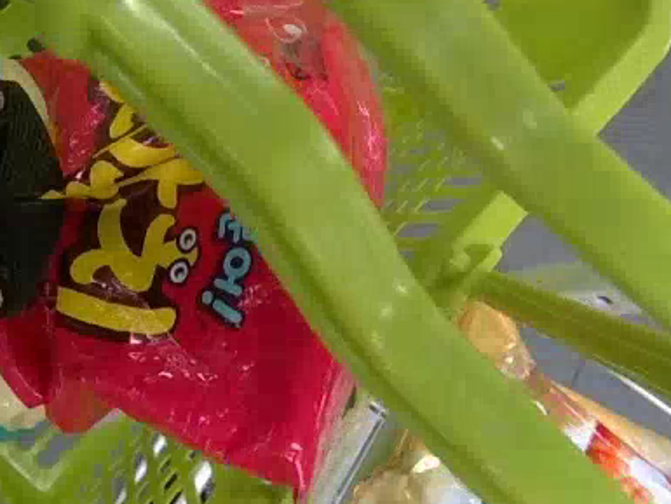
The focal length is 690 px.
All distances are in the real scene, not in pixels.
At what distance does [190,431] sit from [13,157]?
7.7 centimetres

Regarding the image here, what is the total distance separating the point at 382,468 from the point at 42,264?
0.163 metres

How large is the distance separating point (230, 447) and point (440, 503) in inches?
4.65

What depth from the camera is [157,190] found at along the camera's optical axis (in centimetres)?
18.3

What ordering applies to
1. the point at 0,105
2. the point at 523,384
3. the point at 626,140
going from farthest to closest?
the point at 626,140
the point at 523,384
the point at 0,105

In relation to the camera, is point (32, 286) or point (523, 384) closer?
point (32, 286)

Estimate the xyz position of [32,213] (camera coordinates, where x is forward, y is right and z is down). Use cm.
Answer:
(15.6, -7.1, -0.9)

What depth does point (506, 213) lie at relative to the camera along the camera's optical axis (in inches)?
7.63

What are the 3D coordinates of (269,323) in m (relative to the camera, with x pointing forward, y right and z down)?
(0.169, -0.016, 0.017)

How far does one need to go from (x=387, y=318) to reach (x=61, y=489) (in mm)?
281

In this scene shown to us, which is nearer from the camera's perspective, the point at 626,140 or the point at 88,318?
the point at 88,318

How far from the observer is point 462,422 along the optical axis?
6.4cm

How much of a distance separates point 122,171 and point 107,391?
0.056 meters

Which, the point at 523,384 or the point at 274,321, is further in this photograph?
the point at 523,384

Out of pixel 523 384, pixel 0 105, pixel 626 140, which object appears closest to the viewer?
pixel 0 105

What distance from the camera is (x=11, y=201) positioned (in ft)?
0.487

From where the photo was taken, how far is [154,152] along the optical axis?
0.569 feet

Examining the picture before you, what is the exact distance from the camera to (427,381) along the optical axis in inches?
2.46

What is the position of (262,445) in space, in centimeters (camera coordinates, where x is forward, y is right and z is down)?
(16.5, -1.7, 4.5)

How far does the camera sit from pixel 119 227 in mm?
184

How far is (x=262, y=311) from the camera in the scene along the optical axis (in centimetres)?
17.0

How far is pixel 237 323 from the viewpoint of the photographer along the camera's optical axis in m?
0.171

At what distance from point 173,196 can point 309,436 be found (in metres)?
0.071
